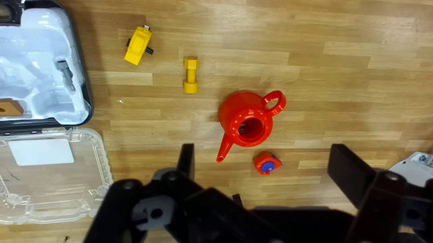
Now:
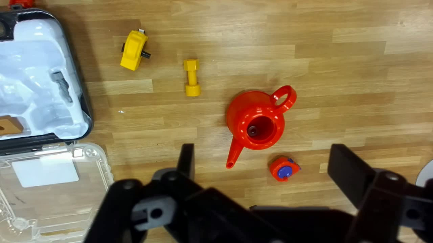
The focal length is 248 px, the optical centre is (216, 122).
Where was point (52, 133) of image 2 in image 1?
[53, 117]
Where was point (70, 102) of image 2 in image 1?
[73, 90]
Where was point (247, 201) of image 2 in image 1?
[231, 190]
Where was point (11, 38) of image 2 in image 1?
[17, 24]
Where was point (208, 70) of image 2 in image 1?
[206, 69]
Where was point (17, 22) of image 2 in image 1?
[23, 8]
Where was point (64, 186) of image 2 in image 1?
[59, 167]
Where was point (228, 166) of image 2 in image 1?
[218, 160]
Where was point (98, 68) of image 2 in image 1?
[101, 58]
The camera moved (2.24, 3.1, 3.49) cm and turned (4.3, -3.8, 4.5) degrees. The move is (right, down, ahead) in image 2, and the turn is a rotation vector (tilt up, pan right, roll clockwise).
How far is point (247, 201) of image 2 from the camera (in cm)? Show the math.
Match in image 1: (231, 190)
Lens distortion: small
Without the rotation = (231, 190) rotated by (-4.3, 3.8, -4.5) degrees = (254, 209)
Shift in y = 209 − 201 = 8 px, too small to triangulate
Depth by eye ≈ 61.3 cm
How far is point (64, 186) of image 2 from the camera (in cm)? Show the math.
Match in image 1: (59, 167)
Lens distortion: small
Without the rotation = (59, 167) rotated by (-4.3, 3.8, -4.5) degrees = (83, 196)
Shift in x = 83 − 64 = 19 px
Pixels from centre = 83 − 216 = -133 px
Depth = (focal length × move right − pixels from centre × move ahead) ÷ shift = (248 × 2.24 − (-133) × 3.49) ÷ 19 = (555.52 − (-464.17)) ÷ 19 = 1019.69 ÷ 19 = 53.7 cm
